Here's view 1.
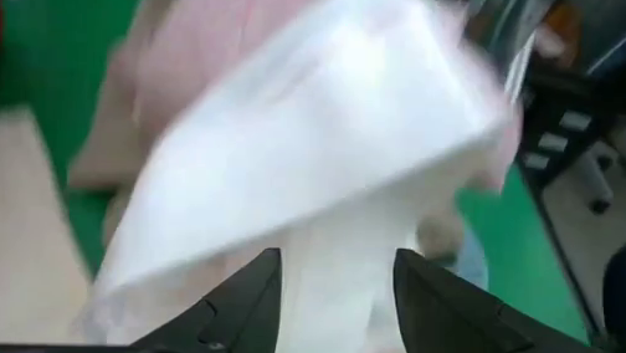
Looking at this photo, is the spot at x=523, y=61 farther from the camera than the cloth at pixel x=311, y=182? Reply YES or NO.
YES.
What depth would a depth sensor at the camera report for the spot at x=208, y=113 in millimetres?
140 mm.
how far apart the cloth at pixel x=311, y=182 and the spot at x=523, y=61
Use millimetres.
497 mm.
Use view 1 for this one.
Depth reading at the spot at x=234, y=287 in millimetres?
77 mm.
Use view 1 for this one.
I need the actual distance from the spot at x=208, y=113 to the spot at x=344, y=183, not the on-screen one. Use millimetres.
54 mm.
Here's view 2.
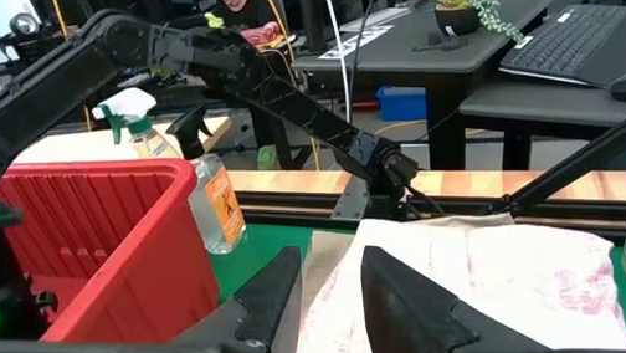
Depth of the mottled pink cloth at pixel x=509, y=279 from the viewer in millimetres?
337 mm.
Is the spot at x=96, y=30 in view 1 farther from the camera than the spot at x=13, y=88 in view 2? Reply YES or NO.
YES.
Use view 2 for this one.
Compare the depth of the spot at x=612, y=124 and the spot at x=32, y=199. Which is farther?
The spot at x=612, y=124.
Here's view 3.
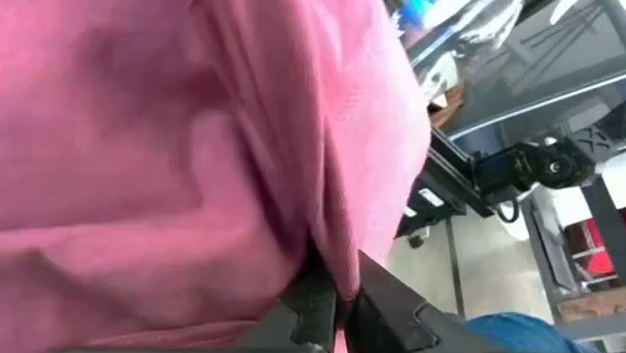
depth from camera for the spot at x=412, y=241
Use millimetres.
2037 mm.
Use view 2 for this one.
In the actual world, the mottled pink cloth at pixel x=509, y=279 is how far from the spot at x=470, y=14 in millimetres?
650 mm.
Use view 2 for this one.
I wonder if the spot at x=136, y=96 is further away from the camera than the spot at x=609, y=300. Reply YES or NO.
YES.
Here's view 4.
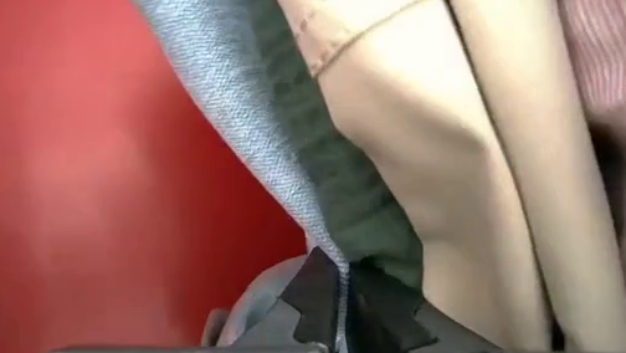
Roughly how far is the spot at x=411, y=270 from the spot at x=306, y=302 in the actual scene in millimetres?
29 mm.
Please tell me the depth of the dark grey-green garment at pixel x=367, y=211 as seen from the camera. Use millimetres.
90 mm.
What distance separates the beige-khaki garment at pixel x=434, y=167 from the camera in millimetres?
75 mm.
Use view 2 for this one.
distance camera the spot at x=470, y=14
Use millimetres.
825 mm.
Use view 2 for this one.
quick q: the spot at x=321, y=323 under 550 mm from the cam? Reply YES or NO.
YES.
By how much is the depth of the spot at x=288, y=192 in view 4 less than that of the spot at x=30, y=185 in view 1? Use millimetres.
180 mm.
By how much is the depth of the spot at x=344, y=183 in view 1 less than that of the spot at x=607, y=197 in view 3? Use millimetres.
2193 mm.
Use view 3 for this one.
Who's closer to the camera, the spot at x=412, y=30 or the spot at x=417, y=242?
The spot at x=412, y=30.
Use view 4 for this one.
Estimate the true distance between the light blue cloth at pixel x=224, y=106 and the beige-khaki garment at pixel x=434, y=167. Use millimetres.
45 mm.
